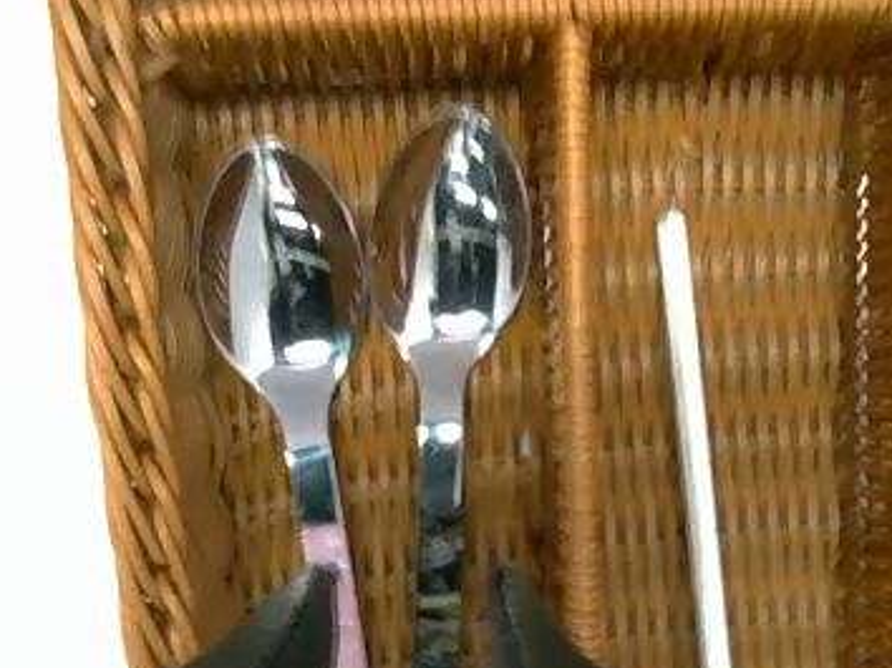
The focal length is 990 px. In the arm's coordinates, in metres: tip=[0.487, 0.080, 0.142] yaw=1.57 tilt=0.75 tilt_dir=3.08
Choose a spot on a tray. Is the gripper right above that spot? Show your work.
Tray: at (99, 366)
Spot straight below the gripper: (404, 479)
Offset right in the image ≈ -0.063 m
Offset up in the image ≈ 0.031 m
Image right, in the arm's axes = (cos(yaw), sin(yaw)) = (cos(1.57), sin(1.57)) = (0.001, 1.000)
Image up, in the arm's axes = (-sin(yaw), cos(yaw)) = (-1.000, 0.001)
Move = offset right * image right + offset up * image up = -0.063 * (0.001, 1.000) + 0.031 * (-1.000, 0.001) = (-0.031, -0.063) m
Target = tip + move = (0.487, 0.080) + (-0.031, -0.063) = (0.456, 0.017) m
Distance to move = sqrt((-0.031)^2 + (-0.063)^2) = 0.070 m
Lined up (within 0.02 m)? 0.070 >= 0.02, so no
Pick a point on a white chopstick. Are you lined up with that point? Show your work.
White chopstick: at (691, 465)
Spot straight below the gripper: (404, 479)
Offset right in the image ≈ 0.078 m
Offset up in the image ≈ 0.005 m
Image right, in the arm's axes = (cos(yaw), sin(yaw)) = (cos(1.57), sin(1.57)) = (0.001, 1.000)
Image up, in the arm's axes = (-sin(yaw), cos(yaw)) = (-1.000, 0.001)
Move = offset right * image right + offset up * image up = 0.078 * (0.001, 1.000) + 0.005 * (-1.000, 0.001) = (-0.005, 0.078) m
Target = tip + move = (0.487, 0.080) + (-0.005, 0.078) = (0.482, 0.158) m
Distance to move = sqrt((-0.005)^2 + 0.078^2) = 0.078 m
Lined up (within 0.02 m)? 0.078 >= 0.02, so no
